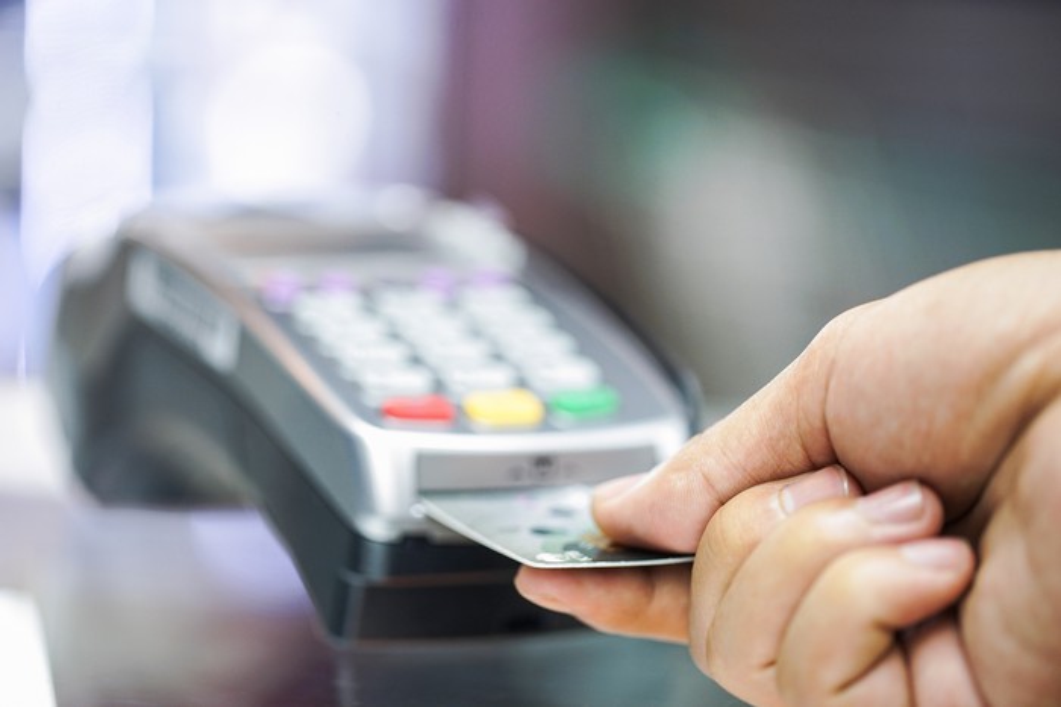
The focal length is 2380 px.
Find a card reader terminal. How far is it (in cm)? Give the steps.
Pixel: (353, 390)
Edge pixels: (58, 336), (676, 445)
Apparent span = √((676 - 58)² + (445 - 336)²) = 628 px
Real span ≈ 15.8 cm
Depth = focal length · real span / apparent span = 2380 · 15.8 / 628 = 59.9 cm
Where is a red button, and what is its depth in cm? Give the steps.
Pixel: (419, 408)
Edge pixels: (381, 408), (455, 410)
Apparent span = √((455 - 381)² + (410 - 408)²) = 74 px
Real span ≈ 1.7 cm
Depth = focal length · real span / apparent span = 2380 · 1.7 / 74 = 54.7 cm
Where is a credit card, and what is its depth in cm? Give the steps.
Pixel: (538, 528)
Edge pixels: (420, 498), (687, 562)
Apparent span = √((687 - 420)² + (562 - 498)²) = 275 px
Real span ≈ 5.9 cm
Depth = focal length · real span / apparent span = 2380 · 5.9 / 275 = 51.1 cm
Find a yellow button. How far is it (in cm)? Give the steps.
Pixel: (503, 408)
Edge pixels: (464, 405), (544, 410)
Apparent span = √((544 - 464)² + (410 - 405)²) = 80 px
Real span ≈ 1.9 cm
Depth = focal length · real span / apparent span = 2380 · 1.9 / 80 = 56.5 cm
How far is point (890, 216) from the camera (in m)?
0.782
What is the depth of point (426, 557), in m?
0.532
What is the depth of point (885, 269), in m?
0.779
